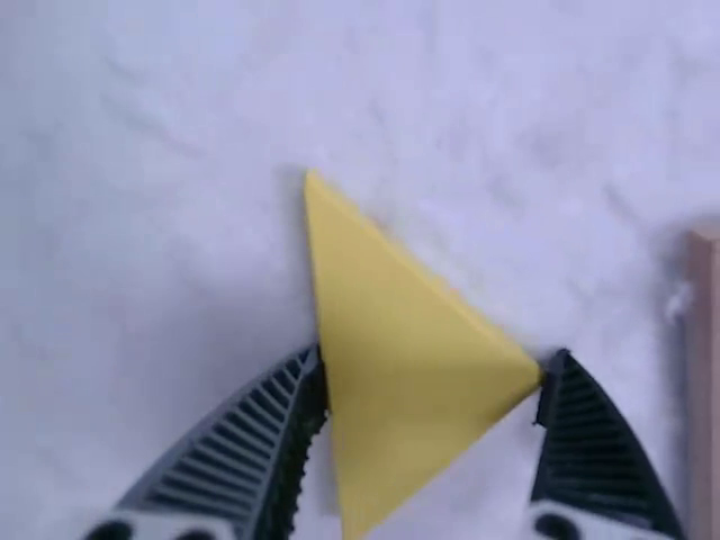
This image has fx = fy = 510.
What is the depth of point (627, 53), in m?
0.09
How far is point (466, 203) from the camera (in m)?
0.10
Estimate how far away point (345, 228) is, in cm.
10.4
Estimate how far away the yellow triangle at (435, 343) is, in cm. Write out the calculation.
True span ≈ 4.1 cm
Edge pixels: (323, 357), (504, 335)
Apparent span = √((504 − 323)² + (357 − 335)²) = 182 px
Distance = focal length × true span / apparent span = 510 × 4.1 / 182 = 11.5 cm
